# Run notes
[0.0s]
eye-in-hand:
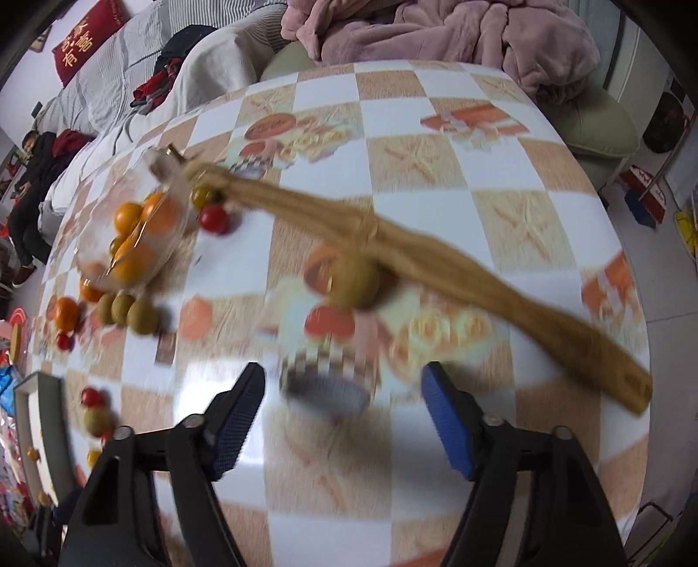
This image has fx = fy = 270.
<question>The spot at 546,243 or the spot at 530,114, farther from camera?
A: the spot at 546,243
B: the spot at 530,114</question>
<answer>B</answer>
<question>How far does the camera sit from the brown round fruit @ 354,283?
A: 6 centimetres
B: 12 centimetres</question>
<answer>B</answer>
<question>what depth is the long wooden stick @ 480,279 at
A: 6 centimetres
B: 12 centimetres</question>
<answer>B</answer>
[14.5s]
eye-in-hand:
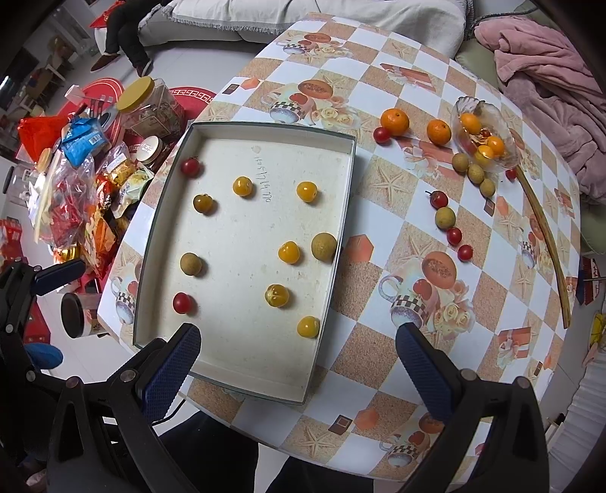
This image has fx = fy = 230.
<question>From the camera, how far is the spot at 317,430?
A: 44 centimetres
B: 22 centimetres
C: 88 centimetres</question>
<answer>B</answer>
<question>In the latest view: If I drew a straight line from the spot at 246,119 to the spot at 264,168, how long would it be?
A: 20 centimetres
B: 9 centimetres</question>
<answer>B</answer>
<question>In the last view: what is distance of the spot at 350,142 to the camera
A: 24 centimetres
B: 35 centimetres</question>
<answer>A</answer>
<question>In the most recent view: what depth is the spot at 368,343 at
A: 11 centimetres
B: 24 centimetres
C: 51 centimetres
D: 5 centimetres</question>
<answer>B</answer>
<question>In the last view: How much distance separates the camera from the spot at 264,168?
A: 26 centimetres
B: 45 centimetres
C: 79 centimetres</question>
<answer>A</answer>
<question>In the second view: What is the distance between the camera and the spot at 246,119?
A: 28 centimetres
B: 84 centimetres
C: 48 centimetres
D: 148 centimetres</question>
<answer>A</answer>
